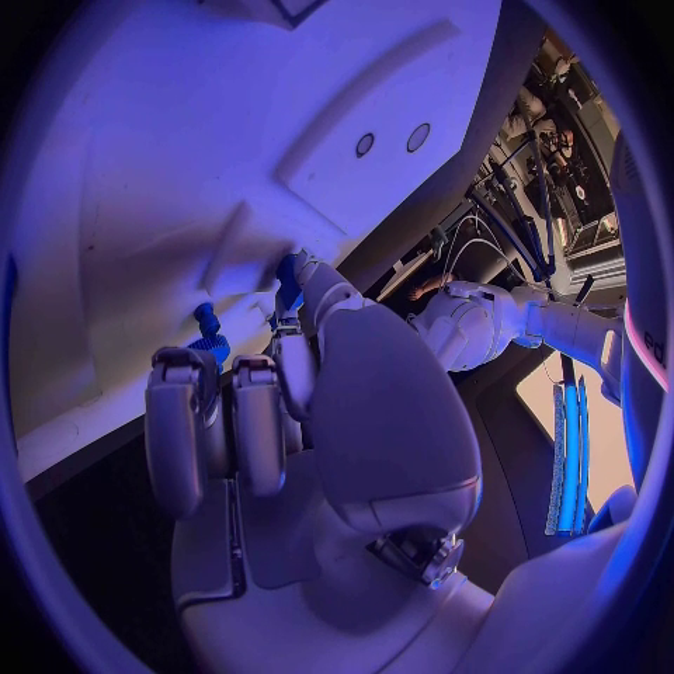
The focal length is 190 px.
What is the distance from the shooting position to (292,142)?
0.064 m

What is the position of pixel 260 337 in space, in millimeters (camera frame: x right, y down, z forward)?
(-96, 1, 250)

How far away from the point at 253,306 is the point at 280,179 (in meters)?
0.108

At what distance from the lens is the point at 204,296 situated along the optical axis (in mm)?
104

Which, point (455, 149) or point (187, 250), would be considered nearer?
point (187, 250)

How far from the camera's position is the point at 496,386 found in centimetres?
206.9

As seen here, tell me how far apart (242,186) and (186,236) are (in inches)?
1.19

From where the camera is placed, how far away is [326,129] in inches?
2.47

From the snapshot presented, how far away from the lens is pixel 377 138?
3.07 inches

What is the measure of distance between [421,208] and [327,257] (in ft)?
0.696

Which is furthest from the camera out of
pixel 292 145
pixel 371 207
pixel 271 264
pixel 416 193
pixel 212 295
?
pixel 416 193

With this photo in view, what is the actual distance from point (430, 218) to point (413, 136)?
34.2 centimetres

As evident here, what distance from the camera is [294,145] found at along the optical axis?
0.066 metres

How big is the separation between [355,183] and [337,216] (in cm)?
2.5

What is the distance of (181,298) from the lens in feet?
0.291

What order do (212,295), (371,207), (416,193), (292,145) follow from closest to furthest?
(292,145) → (212,295) → (371,207) → (416,193)

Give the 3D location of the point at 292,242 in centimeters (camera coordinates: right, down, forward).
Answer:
(-2.5, -5.0, 11.8)

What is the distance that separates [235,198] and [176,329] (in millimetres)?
84

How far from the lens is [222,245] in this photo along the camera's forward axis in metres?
0.082

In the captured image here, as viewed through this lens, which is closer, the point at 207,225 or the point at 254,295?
the point at 207,225

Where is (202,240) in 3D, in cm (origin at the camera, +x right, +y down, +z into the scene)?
(-6.0, -3.6, 7.3)

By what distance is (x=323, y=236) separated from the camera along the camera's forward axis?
143 millimetres

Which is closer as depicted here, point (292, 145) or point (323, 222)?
point (292, 145)
